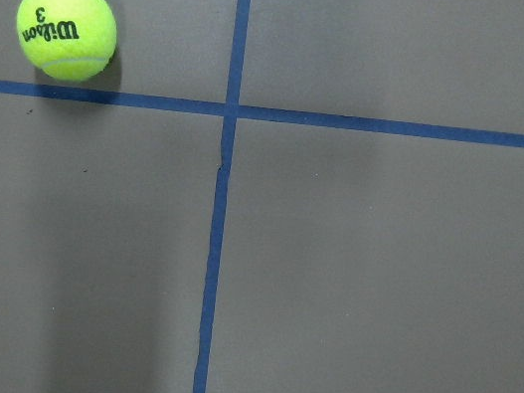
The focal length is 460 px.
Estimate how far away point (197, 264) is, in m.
0.36
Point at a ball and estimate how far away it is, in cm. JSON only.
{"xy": [67, 25], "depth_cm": 30.1}
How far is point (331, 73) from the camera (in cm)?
35.8
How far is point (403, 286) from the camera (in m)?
0.36
